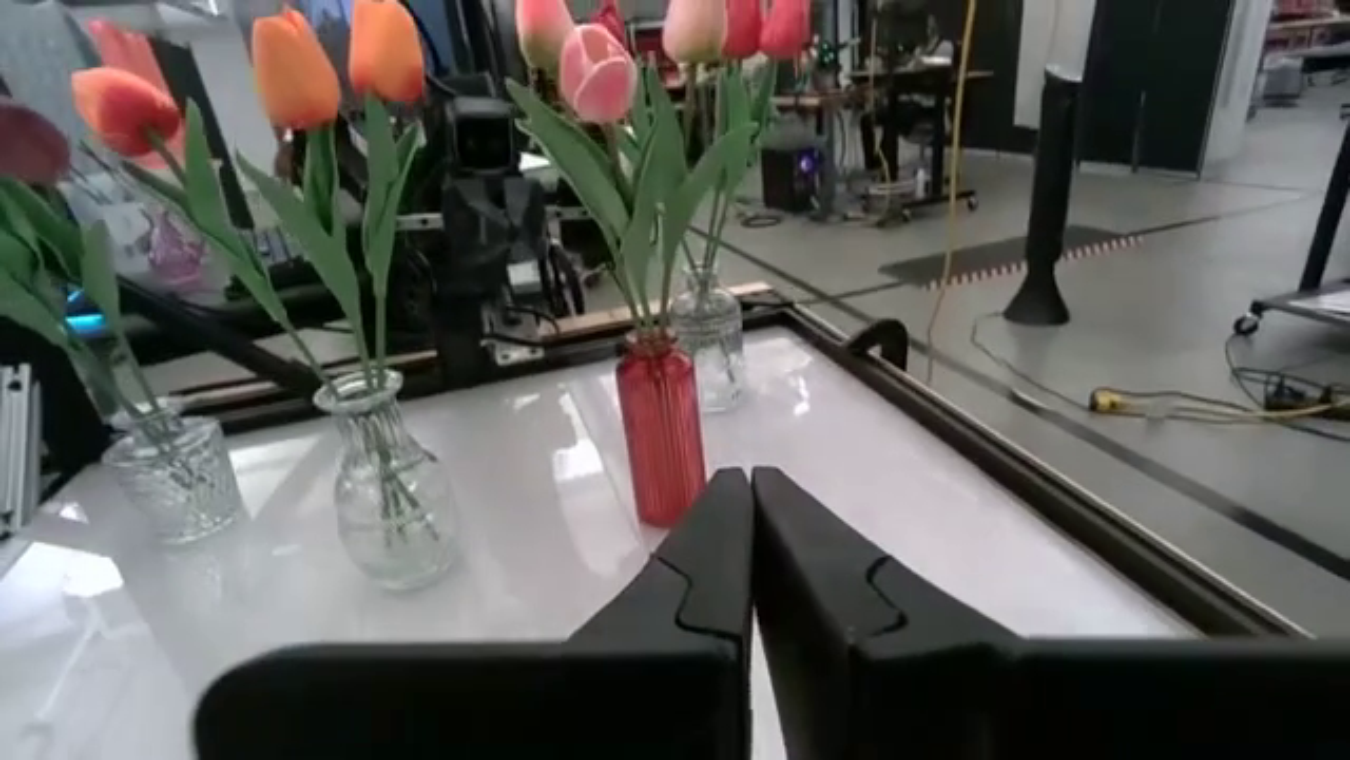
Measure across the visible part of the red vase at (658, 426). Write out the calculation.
True span ≈ 4.8 cm
Edge pixels: (625, 430), (698, 422)
Span in pixels = √((698 - 625)² + (430 - 422)²) = 73 px
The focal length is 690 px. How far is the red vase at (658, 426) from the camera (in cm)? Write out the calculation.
Distance from the camera = focal length · true span / span in pixels = 690 · 4.8 / 73 = 45.4 cm
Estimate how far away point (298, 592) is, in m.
0.450
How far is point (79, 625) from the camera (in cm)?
44.2
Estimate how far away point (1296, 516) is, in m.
1.660
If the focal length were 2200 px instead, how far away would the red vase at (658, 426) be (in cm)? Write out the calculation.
Distance from the camera = focal length · true span / span in pixels = 2200 · 4.8 / 73 = 144.7 cm
